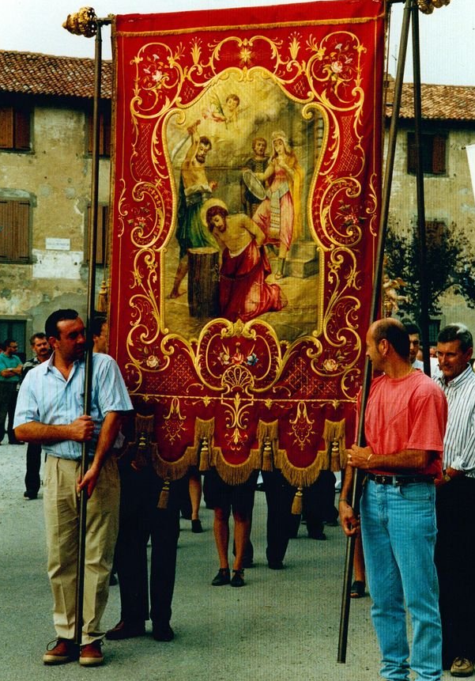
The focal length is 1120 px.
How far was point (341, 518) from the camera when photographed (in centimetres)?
514

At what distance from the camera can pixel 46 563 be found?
8576 millimetres

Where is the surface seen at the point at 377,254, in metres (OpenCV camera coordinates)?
(0.71, -0.44, 5.67)

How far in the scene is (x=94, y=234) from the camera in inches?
263

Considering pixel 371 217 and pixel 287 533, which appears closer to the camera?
pixel 371 217

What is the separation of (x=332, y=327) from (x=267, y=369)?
43 cm

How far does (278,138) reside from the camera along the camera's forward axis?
615 cm

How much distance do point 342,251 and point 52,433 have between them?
72.6 inches

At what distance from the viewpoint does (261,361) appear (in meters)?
6.16

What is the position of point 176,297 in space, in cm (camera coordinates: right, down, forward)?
(-34, -24, 631)

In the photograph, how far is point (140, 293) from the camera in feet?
20.9

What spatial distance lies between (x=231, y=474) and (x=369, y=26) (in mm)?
2548

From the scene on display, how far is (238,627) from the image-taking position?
661 centimetres

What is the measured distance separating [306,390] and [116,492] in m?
1.18

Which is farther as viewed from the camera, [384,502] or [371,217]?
[371,217]

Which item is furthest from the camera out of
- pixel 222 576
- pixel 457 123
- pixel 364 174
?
pixel 457 123

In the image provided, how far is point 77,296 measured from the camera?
113 ft

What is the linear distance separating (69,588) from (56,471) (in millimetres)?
630

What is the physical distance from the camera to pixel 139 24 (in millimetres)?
6380

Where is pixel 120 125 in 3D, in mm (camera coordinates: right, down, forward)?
(-674, -1239, 6430)

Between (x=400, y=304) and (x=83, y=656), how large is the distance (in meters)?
27.3

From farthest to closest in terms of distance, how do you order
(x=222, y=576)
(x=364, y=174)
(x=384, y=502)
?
(x=222, y=576), (x=364, y=174), (x=384, y=502)

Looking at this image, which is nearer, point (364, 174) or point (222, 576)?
point (364, 174)
